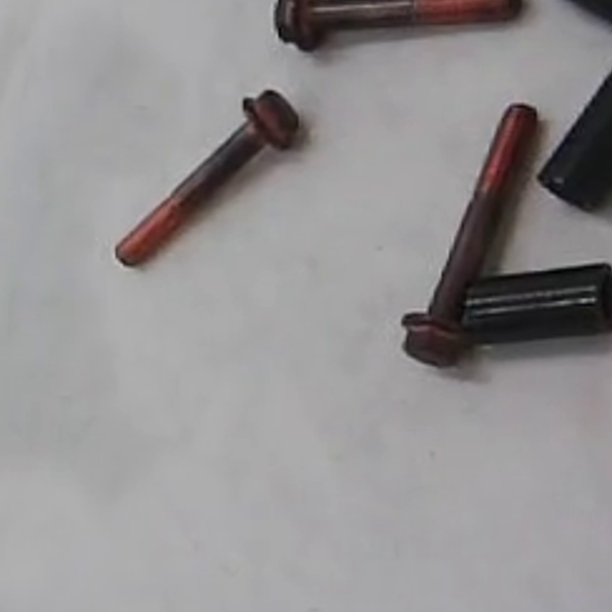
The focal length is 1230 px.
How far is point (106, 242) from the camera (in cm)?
42.7
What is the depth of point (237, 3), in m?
0.415
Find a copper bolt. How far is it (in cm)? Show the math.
Location: (435, 337)
Edge pixels: (427, 361), (510, 108)
Size in the image = √((510 - 427)² + (361 - 108)²) = 266 px
Physical size ≈ 7.3 cm
Depth = focal length × physical size / size in the image = 1230 × 7.3 / 266 = 33.8 cm
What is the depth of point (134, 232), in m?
0.413
